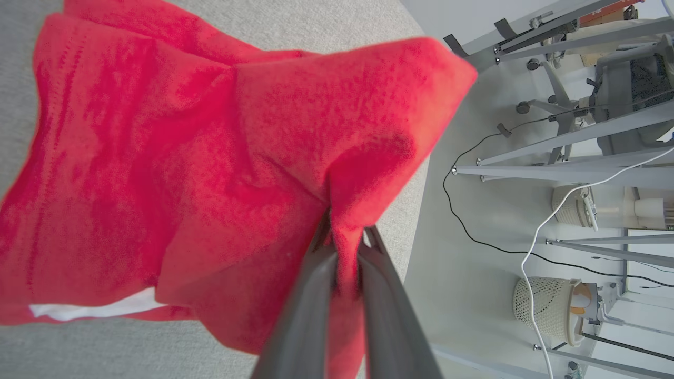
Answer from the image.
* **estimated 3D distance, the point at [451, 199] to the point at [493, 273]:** 52 cm
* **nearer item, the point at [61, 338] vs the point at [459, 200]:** The point at [61, 338]
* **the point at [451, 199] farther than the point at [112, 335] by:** 100 cm
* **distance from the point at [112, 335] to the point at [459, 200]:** 126 cm
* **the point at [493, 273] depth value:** 132 cm
